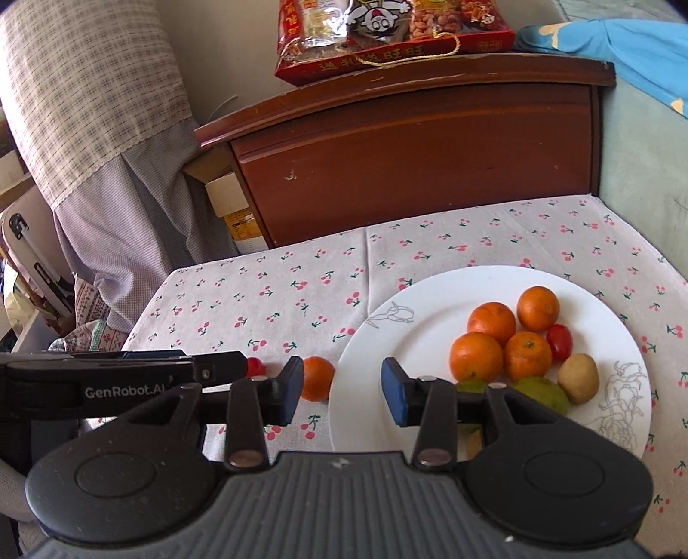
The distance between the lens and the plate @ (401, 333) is 215 mm.
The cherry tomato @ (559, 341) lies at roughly 158 mm from the camera.
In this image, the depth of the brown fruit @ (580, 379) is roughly 130 mm.
